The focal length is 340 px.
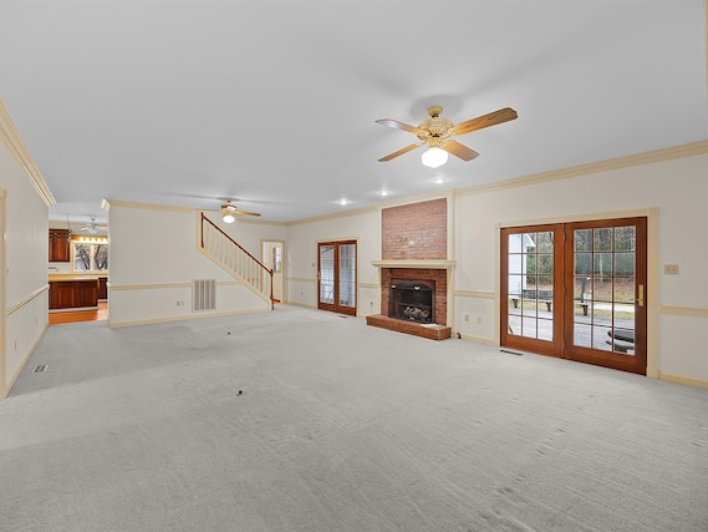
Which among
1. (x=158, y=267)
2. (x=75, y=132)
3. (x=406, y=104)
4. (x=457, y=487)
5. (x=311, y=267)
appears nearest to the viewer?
(x=457, y=487)

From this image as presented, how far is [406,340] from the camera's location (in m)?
5.89

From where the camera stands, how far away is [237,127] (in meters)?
3.32

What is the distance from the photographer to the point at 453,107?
2.87 meters

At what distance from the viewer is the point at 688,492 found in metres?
2.09

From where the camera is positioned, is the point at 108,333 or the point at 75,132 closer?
the point at 75,132

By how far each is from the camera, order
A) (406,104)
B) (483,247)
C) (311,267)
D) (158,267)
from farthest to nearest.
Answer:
(311,267)
(158,267)
(483,247)
(406,104)

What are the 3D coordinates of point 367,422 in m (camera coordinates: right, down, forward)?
(0.11, 1.32, 2.88)

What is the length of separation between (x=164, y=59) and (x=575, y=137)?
3.80 meters

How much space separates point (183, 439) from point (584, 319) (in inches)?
196

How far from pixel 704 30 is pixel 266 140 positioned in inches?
133

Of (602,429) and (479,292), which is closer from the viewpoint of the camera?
(602,429)

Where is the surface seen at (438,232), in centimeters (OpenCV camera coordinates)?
(160, -63, 651)

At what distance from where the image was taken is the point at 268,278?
10570 millimetres

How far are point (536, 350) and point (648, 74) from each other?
12.7 ft

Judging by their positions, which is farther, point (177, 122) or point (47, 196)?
point (47, 196)

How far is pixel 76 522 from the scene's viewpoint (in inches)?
68.8

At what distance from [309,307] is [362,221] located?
3314mm

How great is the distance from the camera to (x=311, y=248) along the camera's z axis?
10.0 meters

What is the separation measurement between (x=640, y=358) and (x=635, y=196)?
1.99 metres

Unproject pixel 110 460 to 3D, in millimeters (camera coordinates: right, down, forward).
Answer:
(-1674, 1332, 2304)

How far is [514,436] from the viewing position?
270 centimetres

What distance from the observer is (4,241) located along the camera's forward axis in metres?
3.32
